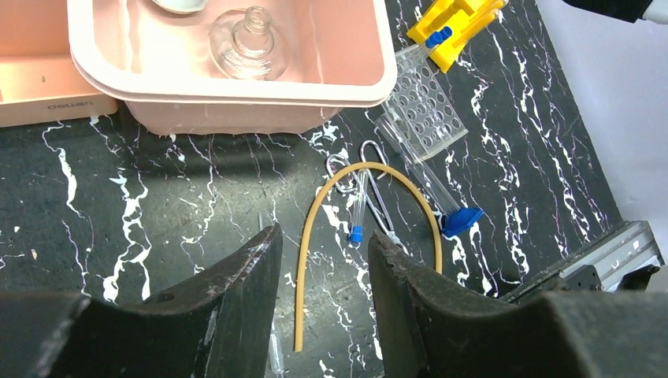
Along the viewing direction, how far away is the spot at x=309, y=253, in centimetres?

Approx. 36.2 centimetres.

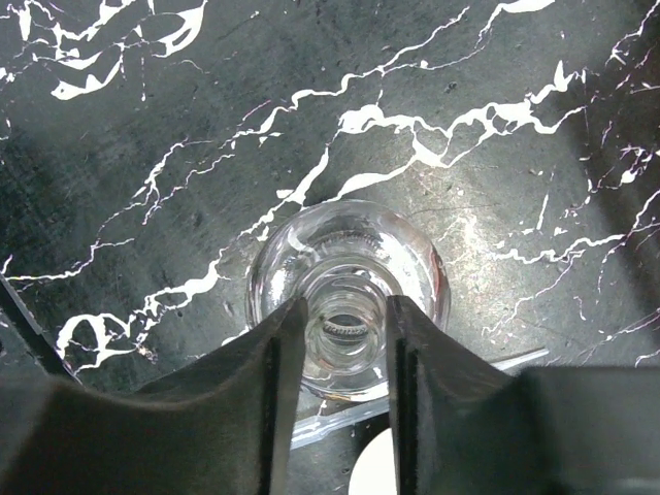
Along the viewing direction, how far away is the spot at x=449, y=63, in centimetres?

Approx. 20.1 centimetres.

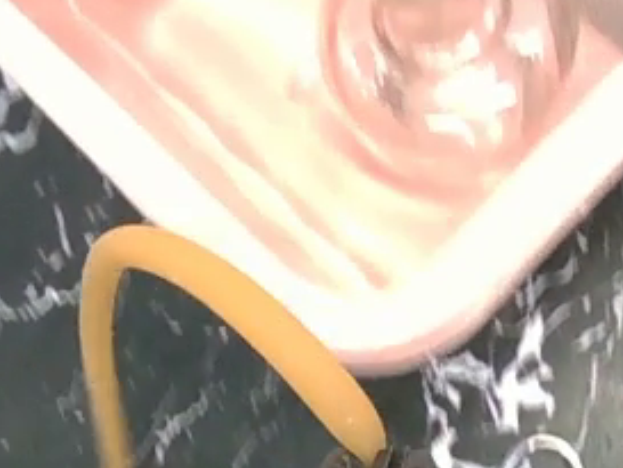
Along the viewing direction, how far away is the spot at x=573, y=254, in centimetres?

Approx. 32.4 centimetres.

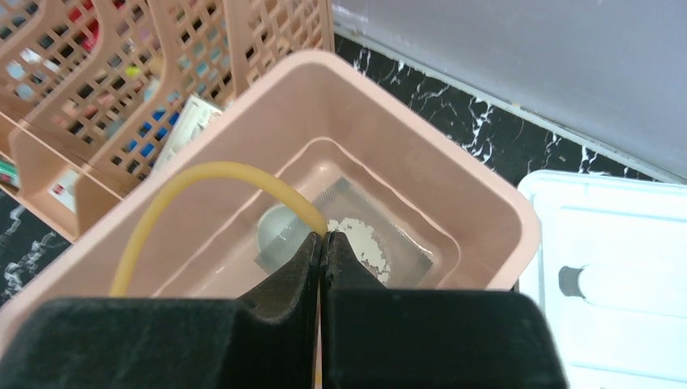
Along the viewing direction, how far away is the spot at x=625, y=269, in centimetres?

Approx. 33.7 centimetres.

